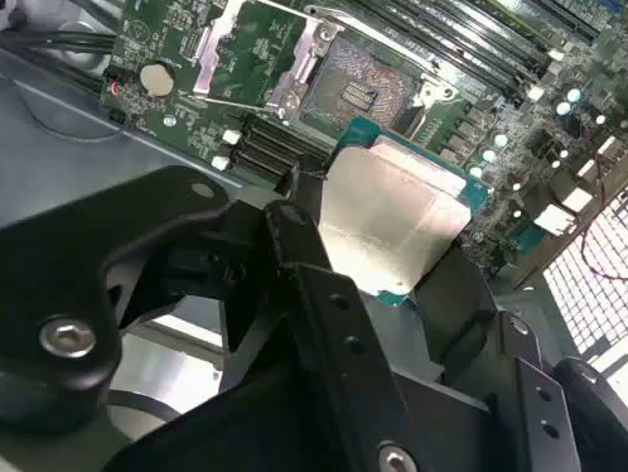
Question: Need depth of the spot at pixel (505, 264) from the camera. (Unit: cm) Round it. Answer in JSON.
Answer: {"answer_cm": 35}

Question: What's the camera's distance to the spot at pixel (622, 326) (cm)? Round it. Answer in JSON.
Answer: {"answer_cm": 25}

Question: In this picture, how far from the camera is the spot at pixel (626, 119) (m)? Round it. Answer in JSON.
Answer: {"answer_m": 0.30}

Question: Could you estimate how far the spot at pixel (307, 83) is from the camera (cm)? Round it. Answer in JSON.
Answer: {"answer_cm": 30}

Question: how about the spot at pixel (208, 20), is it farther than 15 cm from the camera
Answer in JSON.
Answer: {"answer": true}

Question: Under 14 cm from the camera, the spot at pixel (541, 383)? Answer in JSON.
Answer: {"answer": true}

